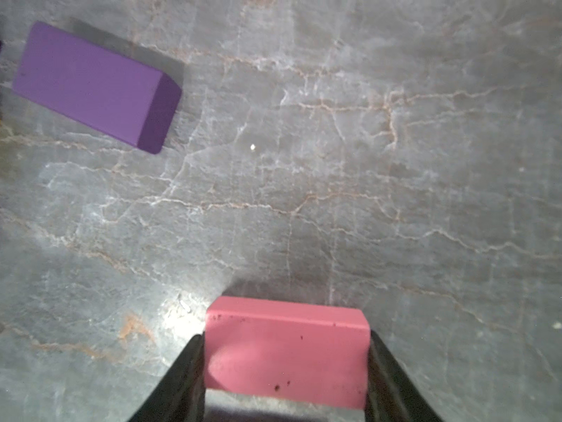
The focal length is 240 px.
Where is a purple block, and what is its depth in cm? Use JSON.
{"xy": [98, 87], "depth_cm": 9.3}
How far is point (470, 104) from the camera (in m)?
0.09
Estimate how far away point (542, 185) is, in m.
0.09
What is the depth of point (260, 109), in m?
0.10
